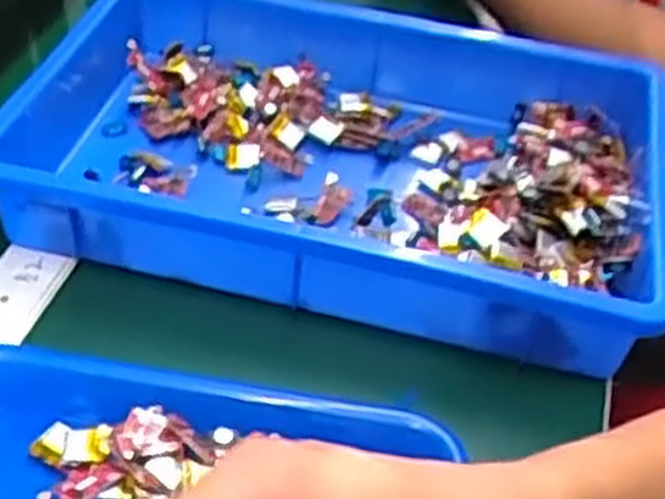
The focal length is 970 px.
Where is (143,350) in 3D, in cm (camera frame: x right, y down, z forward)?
(-10.4, 5.6, 53.0)

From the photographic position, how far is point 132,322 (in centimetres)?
53.2

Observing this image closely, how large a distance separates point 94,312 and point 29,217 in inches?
2.47

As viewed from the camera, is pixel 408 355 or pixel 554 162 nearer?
pixel 408 355

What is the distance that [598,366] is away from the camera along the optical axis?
0.497 metres

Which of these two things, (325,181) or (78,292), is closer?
(78,292)

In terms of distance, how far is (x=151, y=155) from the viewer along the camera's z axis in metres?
0.603

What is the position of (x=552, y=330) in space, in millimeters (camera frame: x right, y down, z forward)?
(108, 40, 483)

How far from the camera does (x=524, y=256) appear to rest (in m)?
0.548

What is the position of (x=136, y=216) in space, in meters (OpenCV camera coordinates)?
(-0.101, -0.017, 0.498)

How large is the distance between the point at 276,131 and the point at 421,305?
181mm

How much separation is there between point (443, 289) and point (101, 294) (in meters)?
0.191

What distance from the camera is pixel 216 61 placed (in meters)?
0.686

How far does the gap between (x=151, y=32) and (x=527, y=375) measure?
36.6 cm

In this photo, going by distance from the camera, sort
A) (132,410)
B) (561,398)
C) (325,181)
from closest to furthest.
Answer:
(132,410)
(561,398)
(325,181)

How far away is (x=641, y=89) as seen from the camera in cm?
61.9

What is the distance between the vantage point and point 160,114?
63.6 centimetres

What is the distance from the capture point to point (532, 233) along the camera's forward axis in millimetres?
556

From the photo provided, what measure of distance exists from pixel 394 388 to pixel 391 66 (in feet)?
0.832

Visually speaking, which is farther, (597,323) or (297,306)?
(297,306)

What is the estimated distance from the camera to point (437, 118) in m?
0.655

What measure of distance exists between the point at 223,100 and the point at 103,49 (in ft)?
0.313

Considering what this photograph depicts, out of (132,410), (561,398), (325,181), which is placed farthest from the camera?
(325,181)
